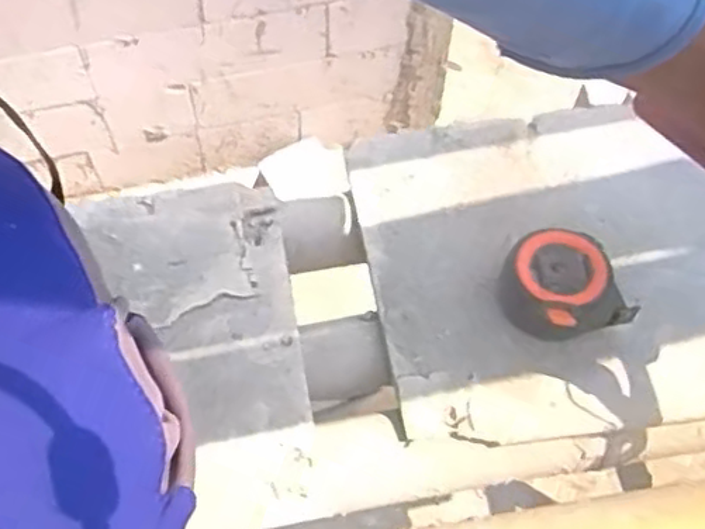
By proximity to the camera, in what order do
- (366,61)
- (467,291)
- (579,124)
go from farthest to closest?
1. (366,61)
2. (579,124)
3. (467,291)

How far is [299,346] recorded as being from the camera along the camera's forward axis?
1.813 ft

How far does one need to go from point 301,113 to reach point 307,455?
1.797 metres

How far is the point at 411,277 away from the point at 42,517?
1.455ft

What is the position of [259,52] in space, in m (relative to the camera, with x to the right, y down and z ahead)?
(-0.228, -0.520, 2.008)

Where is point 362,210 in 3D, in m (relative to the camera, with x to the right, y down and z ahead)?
(0.007, -0.039, 0.599)

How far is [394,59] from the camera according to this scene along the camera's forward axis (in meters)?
2.106

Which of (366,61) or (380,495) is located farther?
(366,61)

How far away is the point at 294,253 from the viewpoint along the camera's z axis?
61.5 cm

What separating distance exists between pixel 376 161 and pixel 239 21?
55.50 inches

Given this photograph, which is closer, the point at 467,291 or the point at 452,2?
the point at 452,2

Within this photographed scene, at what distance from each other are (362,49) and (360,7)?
13.3cm

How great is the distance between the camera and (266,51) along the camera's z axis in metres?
2.005

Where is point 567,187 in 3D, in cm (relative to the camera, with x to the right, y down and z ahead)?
(15.8, -5.6, 61.0)

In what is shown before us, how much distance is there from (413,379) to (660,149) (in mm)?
267

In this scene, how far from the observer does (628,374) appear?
0.534 meters

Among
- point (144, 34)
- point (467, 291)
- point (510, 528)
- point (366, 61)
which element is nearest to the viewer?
point (510, 528)

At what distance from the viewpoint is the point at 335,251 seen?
2.020 ft

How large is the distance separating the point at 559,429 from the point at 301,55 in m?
1.658

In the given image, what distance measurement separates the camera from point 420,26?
2.046 meters

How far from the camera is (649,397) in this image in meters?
0.527

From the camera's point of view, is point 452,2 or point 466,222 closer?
point 452,2

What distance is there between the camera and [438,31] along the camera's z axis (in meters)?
2.120
